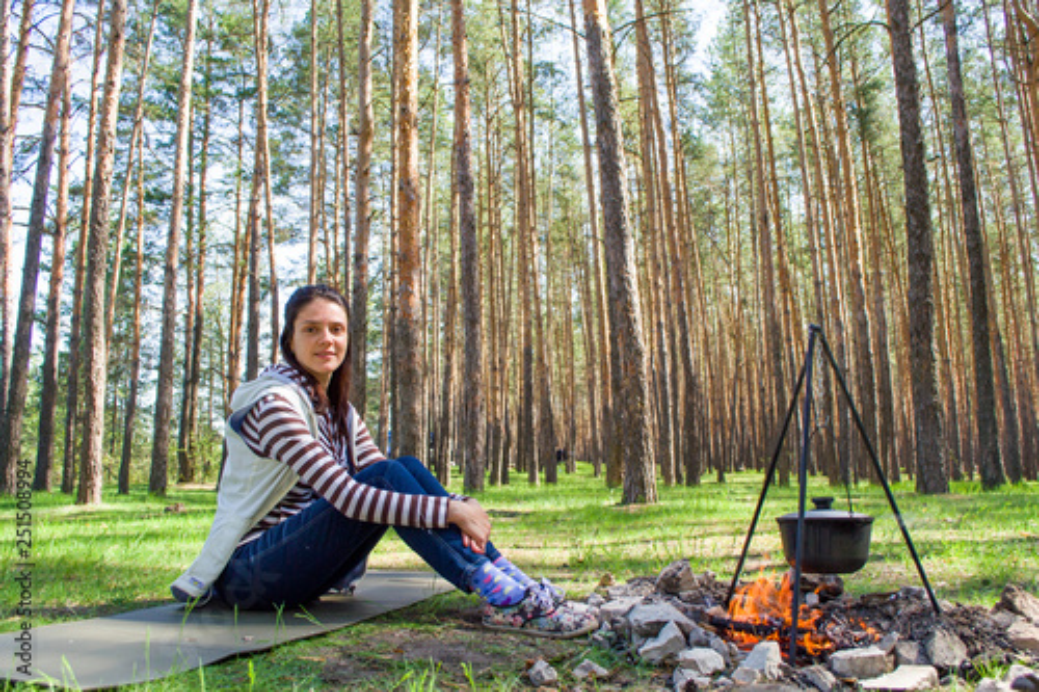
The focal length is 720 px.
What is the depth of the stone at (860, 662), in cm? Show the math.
Edges: (829, 667), (893, 658)
Physical size ≈ 20.7 cm
Size in the image = √((893 - 829)² + (667 - 658)²) = 65 px
Depth = focal length × physical size / size in the image = 720 × 20.7 / 65 = 229.3 cm
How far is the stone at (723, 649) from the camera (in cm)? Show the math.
Edges: (712, 633), (740, 660)
Physical size ≈ 13.5 cm
Size in the image = √((740 - 712)² + (660 - 633)²) = 39 px
Depth = focal length × physical size / size in the image = 720 × 13.5 / 39 = 249.2 cm
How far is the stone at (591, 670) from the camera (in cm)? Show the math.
Edges: (572, 672), (609, 671)
Physical size ≈ 12.0 cm
Size in the image = √((609 - 572)² + (672 - 671)²) = 37 px
Depth = focal length × physical size / size in the image = 720 × 12.0 / 37 = 233.5 cm
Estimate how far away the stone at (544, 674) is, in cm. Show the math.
Edges: (527, 673), (557, 673)
Physical size ≈ 9.6 cm
Size in the image = 557 - 527 = 30 px
Depth = focal length × physical size / size in the image = 720 × 9.6 / 30 = 230.4 cm
